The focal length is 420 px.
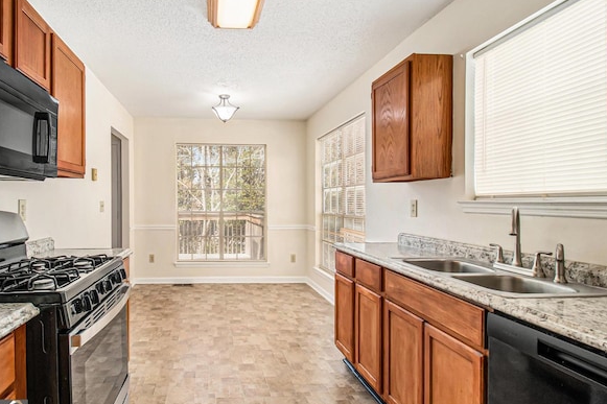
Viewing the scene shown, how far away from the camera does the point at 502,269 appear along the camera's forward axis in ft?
6.63

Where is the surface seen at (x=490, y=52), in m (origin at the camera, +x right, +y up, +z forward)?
(1.04, 0.83, 2.37)

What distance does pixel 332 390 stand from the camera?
278 centimetres

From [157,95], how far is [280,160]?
220 centimetres

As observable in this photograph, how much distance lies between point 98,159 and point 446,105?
3.43m

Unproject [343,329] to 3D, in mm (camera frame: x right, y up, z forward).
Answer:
(286, -921, 3063)

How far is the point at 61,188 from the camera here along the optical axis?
10.7 ft

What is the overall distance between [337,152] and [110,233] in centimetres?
284

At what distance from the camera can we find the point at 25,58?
206cm

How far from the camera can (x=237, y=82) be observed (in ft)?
14.4

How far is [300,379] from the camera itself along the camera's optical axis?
294 cm

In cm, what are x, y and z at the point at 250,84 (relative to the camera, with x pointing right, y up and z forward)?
(-56, 124, 442)

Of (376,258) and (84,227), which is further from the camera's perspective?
(84,227)

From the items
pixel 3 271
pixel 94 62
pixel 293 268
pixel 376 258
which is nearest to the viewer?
pixel 3 271

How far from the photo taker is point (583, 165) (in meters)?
1.79

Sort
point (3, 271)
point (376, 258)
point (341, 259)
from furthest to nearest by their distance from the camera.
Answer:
point (341, 259) → point (376, 258) → point (3, 271)

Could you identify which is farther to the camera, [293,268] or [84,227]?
[293,268]

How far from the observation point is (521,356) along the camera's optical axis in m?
1.31

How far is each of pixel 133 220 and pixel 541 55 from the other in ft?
18.2

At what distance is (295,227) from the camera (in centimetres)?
655

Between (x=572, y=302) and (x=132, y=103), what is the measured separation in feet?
17.0

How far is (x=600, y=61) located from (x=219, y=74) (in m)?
3.17

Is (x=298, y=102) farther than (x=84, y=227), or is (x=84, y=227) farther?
(x=298, y=102)
